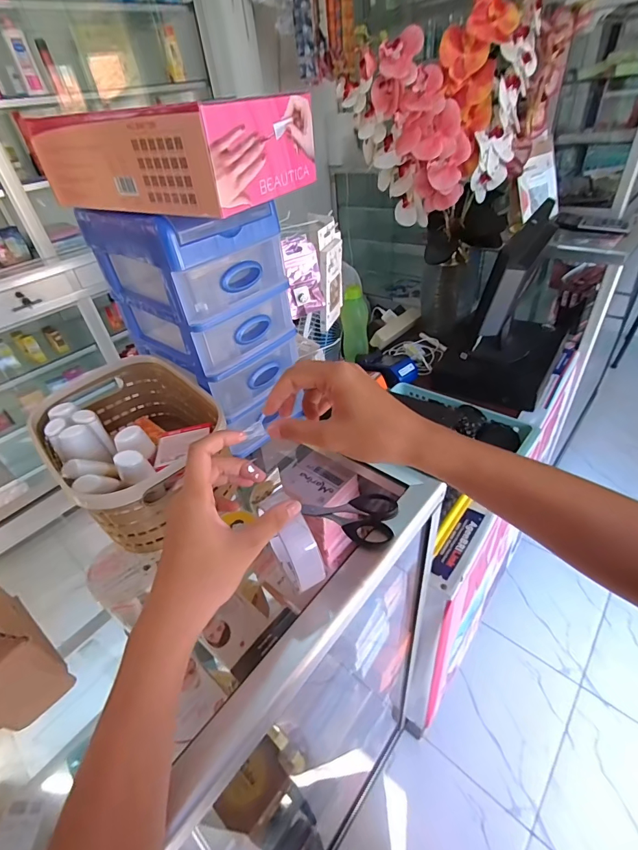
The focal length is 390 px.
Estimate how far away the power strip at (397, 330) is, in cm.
116.3
